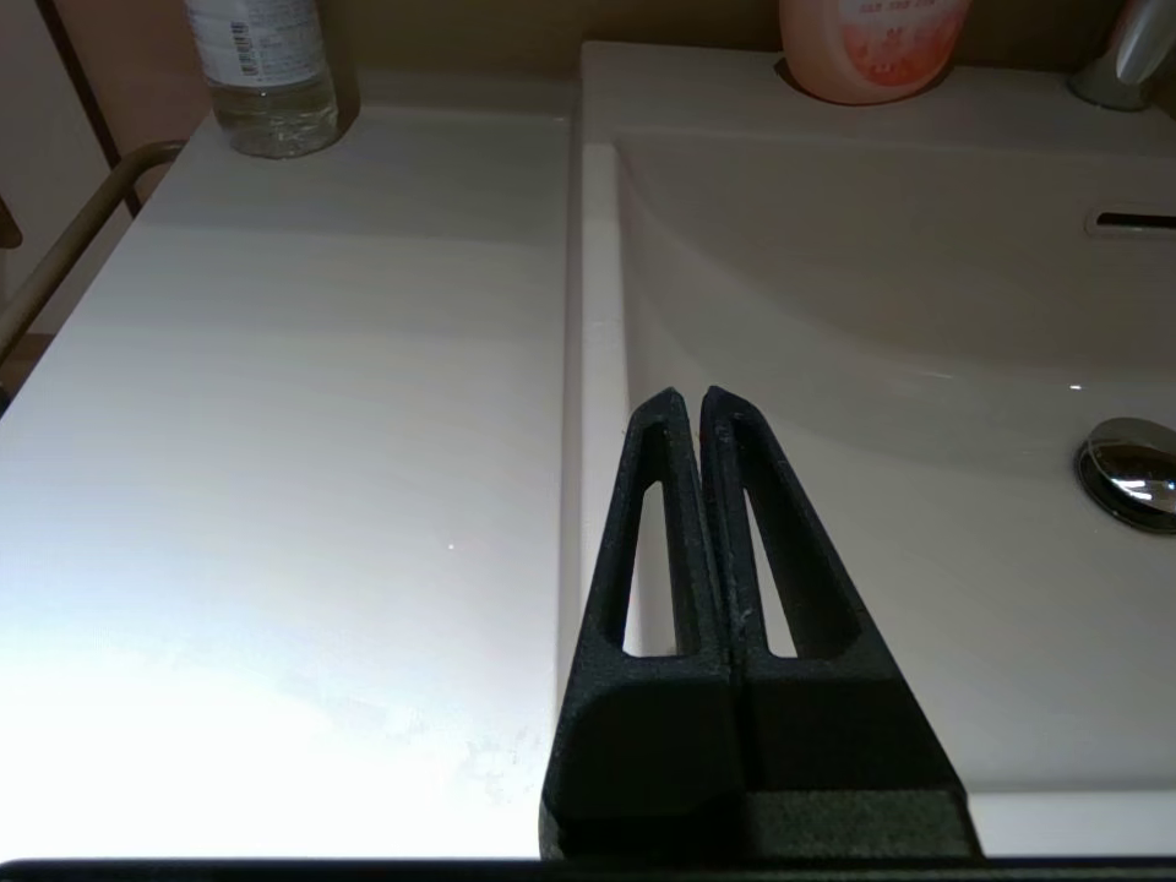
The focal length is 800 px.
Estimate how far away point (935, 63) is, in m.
0.430
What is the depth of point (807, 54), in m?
0.412
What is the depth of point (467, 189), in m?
0.450
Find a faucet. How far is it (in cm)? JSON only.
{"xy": [1114, 81], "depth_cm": 44.1}
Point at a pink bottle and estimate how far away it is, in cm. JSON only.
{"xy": [869, 47], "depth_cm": 40.2}
